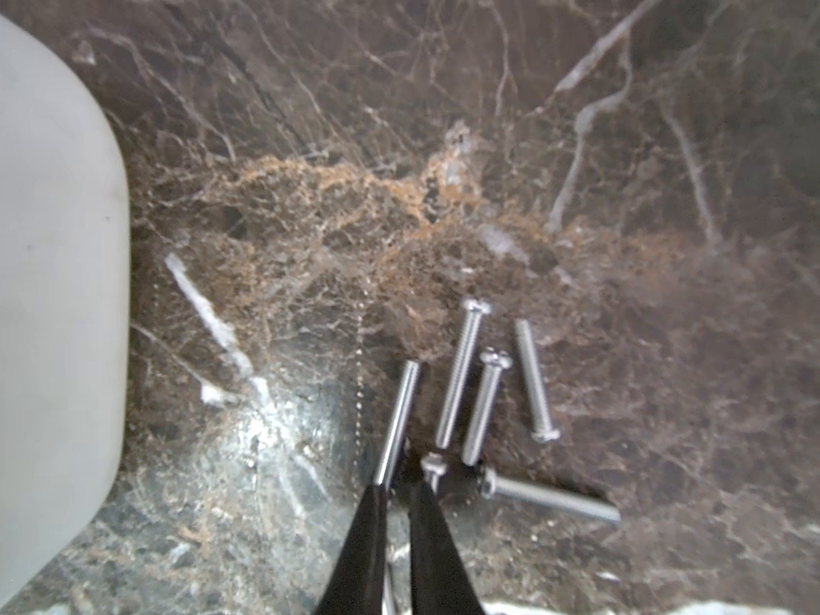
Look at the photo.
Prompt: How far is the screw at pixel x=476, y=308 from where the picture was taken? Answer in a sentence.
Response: The z-distance from the camera to the screw at pixel x=476, y=308 is 9.5 centimetres.

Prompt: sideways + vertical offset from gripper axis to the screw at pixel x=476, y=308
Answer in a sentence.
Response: Pointing the fingers straight at the screw at pixel x=476, y=308 calls for a shift of 2.2 centimetres right and 4.5 centimetres up.

